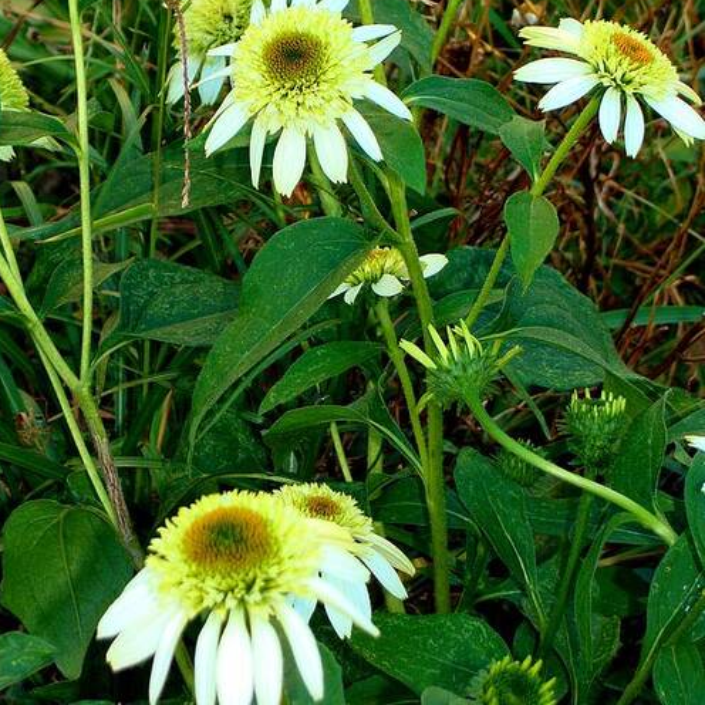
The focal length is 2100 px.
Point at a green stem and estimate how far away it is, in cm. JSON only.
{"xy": [80, 149], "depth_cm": 61.9}
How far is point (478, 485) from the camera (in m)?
0.599
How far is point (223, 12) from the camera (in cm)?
69.6
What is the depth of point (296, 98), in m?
0.573
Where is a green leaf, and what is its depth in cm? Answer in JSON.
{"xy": [279, 302], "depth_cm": 56.2}
